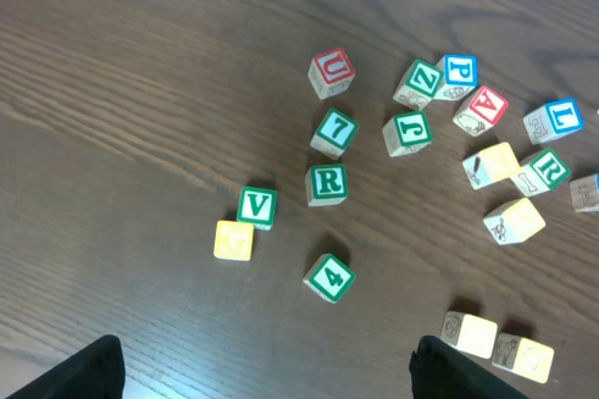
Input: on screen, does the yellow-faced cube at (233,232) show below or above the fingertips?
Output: Above.
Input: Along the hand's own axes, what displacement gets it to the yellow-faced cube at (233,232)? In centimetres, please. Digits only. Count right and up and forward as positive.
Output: -2.6, -8.3, 21.9
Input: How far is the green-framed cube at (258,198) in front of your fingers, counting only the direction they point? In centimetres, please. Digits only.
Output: 23.7
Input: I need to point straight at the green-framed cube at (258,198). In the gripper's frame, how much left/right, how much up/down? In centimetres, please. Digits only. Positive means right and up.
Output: -0.6, -5.9
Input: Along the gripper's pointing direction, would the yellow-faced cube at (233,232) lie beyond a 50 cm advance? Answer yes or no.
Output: No.
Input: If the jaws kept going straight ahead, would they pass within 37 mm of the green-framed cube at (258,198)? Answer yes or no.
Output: No.
